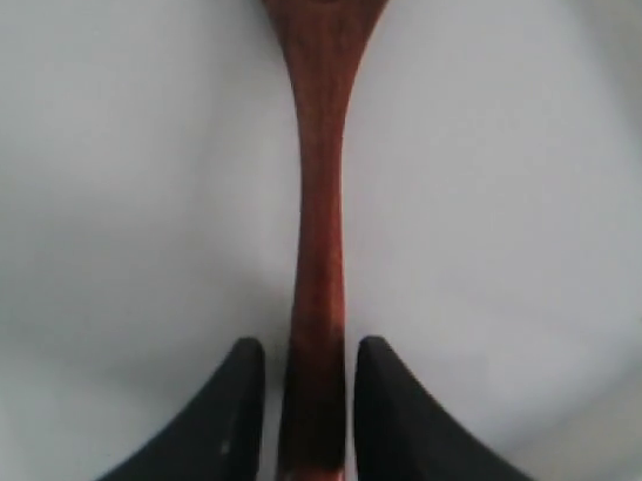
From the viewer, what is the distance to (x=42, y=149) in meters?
0.13

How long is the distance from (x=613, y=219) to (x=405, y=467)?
94 mm

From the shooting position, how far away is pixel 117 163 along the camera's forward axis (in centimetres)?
13.1

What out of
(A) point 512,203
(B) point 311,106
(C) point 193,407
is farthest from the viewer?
(A) point 512,203

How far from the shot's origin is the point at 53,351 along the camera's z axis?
129 millimetres

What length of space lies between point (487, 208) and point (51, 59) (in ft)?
0.35

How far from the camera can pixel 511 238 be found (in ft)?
0.45

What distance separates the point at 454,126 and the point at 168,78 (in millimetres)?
68

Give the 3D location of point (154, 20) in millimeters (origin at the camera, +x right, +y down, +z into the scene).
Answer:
(-38, -51, 132)

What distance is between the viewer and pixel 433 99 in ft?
0.45

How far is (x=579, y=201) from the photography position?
139 millimetres

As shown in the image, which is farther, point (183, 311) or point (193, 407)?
point (183, 311)

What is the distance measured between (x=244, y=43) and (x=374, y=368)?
8.0cm

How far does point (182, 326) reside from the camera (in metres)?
0.13

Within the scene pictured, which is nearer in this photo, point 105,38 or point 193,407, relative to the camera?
point 193,407

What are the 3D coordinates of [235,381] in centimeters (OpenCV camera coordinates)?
(-1.4, 2.3, 9.5)

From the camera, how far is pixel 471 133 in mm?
138

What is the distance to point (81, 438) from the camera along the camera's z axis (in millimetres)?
129

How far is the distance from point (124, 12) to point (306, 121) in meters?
0.05

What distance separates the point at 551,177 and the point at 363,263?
50 mm

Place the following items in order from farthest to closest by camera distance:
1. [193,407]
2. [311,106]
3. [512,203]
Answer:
1. [512,203]
2. [311,106]
3. [193,407]

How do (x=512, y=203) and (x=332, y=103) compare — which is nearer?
(x=332, y=103)

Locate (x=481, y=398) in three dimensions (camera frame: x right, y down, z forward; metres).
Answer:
(0.037, 0.037, 0.137)
